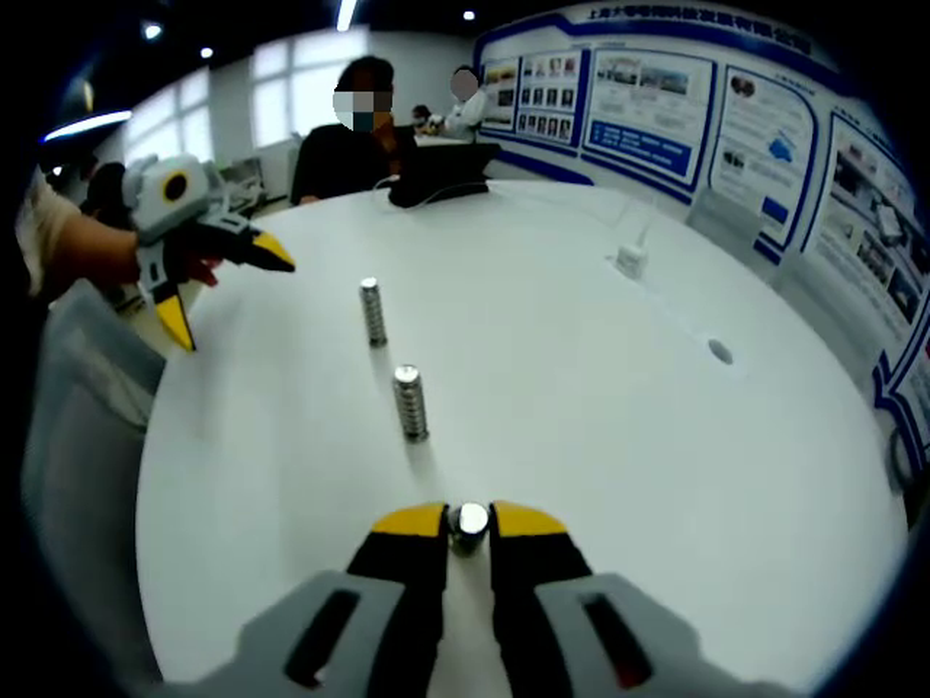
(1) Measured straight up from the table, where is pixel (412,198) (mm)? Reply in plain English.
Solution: Its height is 17 mm.
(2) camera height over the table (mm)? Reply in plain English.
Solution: The camera is at 168 mm.
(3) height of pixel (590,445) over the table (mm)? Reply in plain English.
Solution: Its height is 0 mm.
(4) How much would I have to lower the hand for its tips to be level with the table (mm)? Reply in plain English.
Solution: The drop is 36 mm.
